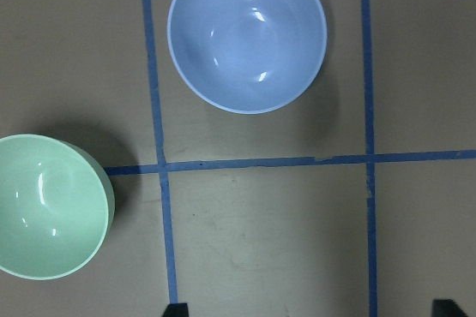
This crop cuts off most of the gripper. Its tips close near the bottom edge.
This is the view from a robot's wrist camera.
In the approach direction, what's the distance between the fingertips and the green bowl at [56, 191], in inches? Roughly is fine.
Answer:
12
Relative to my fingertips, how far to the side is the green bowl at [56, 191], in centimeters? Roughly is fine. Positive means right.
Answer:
-27
